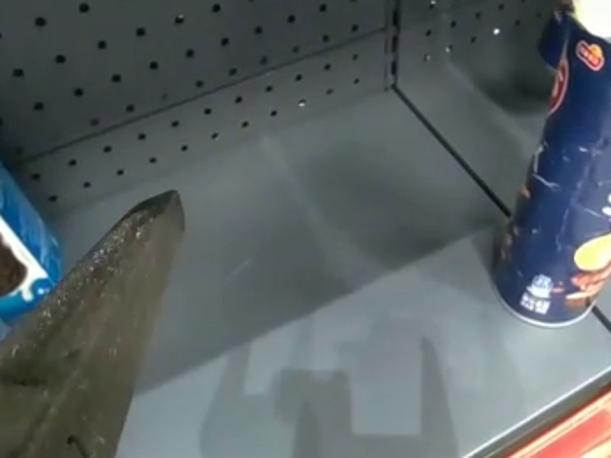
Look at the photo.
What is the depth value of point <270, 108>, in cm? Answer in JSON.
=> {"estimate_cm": 47}
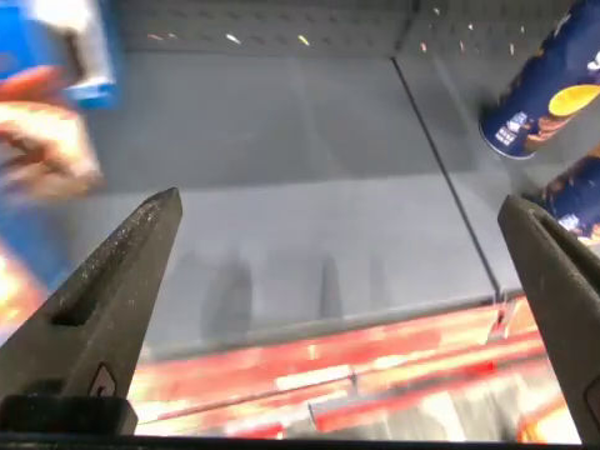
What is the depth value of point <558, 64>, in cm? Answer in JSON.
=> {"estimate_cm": 35}
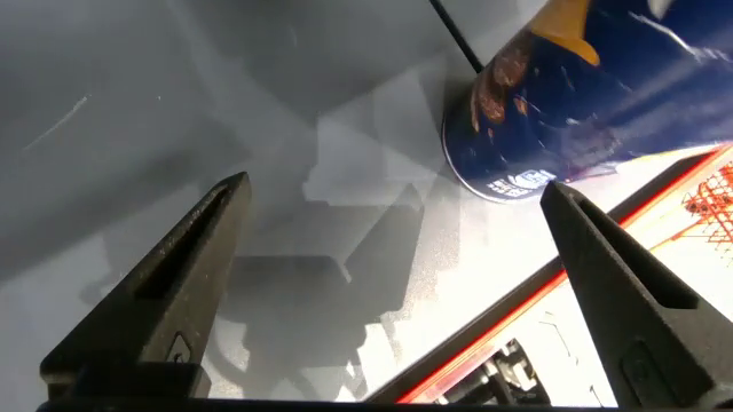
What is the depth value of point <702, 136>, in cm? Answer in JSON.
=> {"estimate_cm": 9}
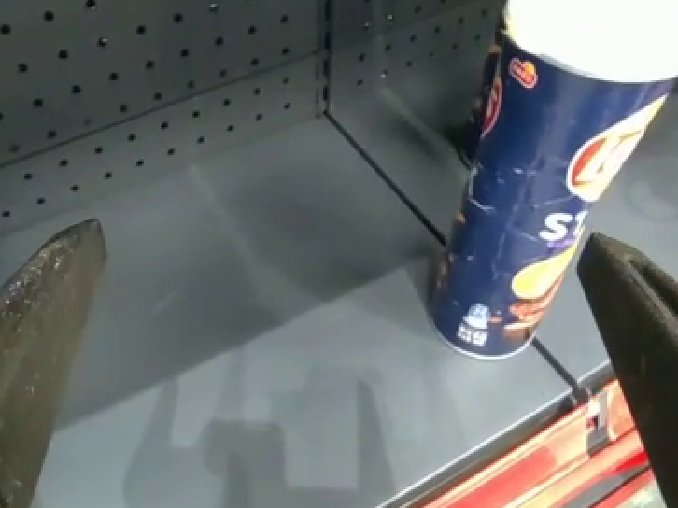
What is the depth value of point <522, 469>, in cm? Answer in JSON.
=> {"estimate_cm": 35}
